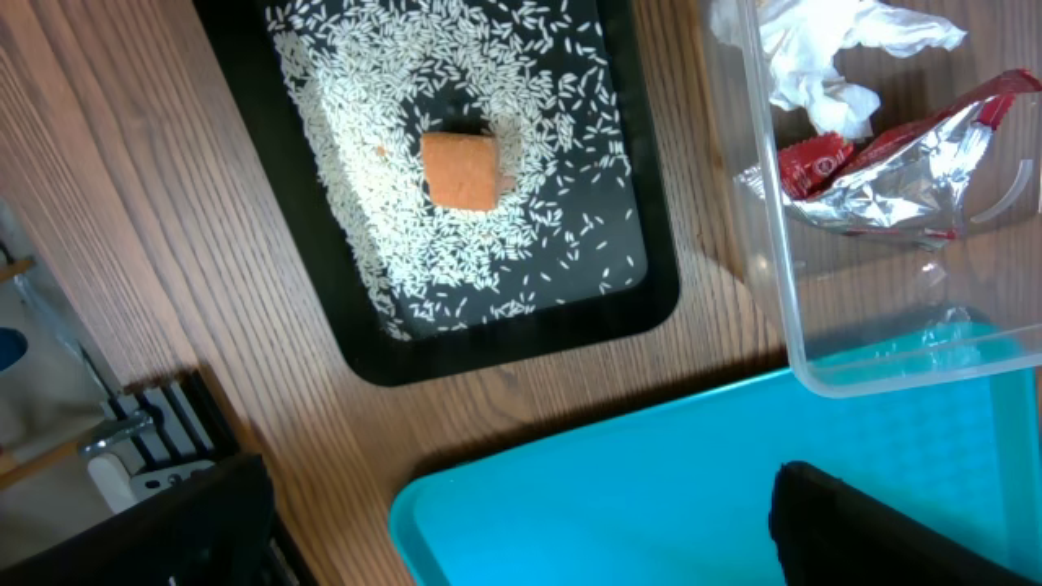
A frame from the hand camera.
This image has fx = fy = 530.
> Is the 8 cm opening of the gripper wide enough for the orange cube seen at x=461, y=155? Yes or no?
yes
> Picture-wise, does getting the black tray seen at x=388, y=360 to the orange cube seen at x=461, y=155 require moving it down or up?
up
